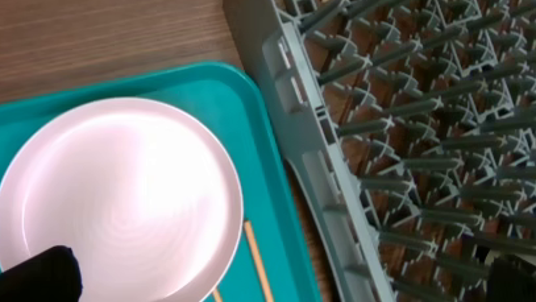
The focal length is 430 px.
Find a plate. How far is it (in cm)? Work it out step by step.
Location: (120, 190)
Edges: (34, 135), (209, 293)
Span in pixels = sqrt((209 - 34)^2 + (293 - 135)^2) = 236 px
Actual span: about 18.5 cm
Distance = focal length * actual span / span in pixels = 430 * 18.5 / 236 = 33.7 cm
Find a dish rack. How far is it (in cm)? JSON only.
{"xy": [457, 52], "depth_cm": 46.6}
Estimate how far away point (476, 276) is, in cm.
39.2
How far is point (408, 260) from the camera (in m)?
0.42
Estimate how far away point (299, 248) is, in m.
0.39
